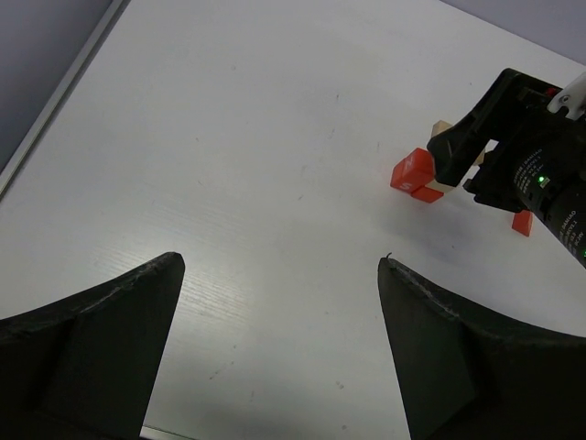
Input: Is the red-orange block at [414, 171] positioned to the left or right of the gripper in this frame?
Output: Right
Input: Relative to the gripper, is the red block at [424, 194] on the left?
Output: No
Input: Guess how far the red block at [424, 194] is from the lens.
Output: 17.8 in
